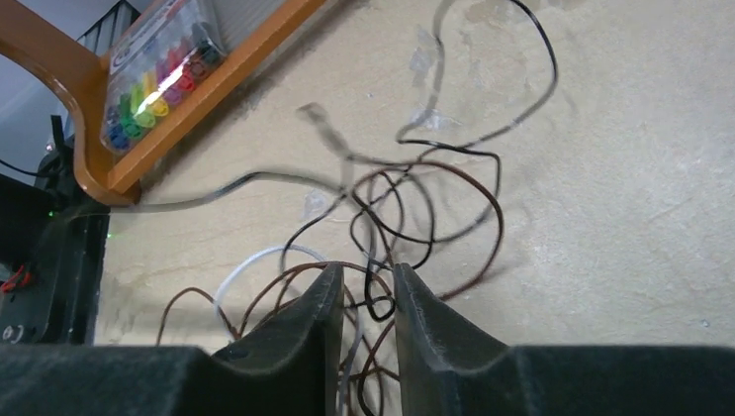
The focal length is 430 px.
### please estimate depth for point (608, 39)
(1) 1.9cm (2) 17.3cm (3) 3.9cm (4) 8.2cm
2

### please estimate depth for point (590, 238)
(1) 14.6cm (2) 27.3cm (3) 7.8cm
1

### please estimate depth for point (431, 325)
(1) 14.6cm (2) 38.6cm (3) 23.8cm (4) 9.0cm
4

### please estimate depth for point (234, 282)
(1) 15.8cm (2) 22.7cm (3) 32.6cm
2

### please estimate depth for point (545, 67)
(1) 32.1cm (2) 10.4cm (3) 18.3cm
3

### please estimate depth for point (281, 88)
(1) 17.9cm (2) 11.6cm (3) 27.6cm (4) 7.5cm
3

